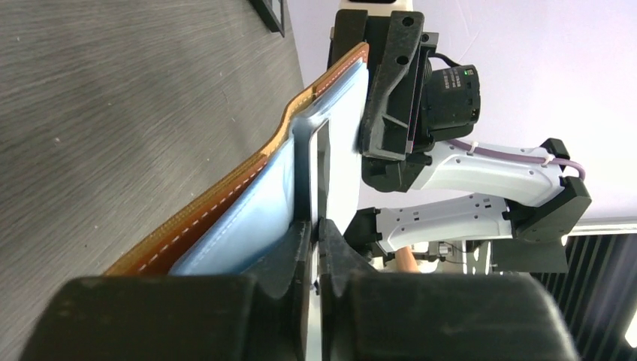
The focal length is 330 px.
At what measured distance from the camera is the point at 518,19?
2.075 ft

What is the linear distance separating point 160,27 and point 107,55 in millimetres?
68

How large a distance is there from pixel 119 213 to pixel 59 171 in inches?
1.81

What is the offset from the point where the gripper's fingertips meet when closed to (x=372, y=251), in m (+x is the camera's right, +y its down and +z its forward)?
(0.095, 0.100, 0.396)

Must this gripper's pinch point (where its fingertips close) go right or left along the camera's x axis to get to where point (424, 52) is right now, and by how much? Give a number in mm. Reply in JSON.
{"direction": "right", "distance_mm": 81}

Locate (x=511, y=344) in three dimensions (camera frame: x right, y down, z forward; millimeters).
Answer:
(18, 15, 30)

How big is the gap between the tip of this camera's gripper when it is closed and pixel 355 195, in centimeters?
5.1

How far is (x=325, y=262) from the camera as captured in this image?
8.9cm

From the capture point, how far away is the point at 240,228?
86 millimetres

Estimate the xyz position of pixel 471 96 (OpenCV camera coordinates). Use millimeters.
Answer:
(137, -76, 290)

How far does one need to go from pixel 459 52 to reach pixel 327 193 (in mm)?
670

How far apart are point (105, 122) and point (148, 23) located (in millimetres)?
96

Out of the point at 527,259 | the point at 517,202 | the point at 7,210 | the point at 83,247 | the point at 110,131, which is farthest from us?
the point at 527,259

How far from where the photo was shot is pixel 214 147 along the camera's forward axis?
1.085ft

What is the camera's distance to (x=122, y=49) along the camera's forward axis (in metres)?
0.221

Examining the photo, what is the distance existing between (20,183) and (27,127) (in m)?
0.028

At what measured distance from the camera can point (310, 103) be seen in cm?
12.2

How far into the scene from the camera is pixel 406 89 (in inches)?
8.80

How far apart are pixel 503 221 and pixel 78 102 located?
49.2 cm

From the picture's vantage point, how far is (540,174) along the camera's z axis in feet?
1.244

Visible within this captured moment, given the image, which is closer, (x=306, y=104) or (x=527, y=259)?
(x=306, y=104)

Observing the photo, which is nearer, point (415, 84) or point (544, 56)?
point (415, 84)

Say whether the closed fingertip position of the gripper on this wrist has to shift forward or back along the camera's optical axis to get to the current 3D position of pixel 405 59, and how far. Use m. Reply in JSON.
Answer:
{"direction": "forward", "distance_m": 0.057}

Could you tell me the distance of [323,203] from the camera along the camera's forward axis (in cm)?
13.6

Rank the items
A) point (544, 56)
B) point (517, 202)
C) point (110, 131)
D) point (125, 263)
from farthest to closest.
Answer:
point (544, 56), point (517, 202), point (110, 131), point (125, 263)

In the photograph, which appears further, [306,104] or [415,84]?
[415,84]

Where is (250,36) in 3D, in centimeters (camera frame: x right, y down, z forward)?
(-9.4, -19.9, 44.5)
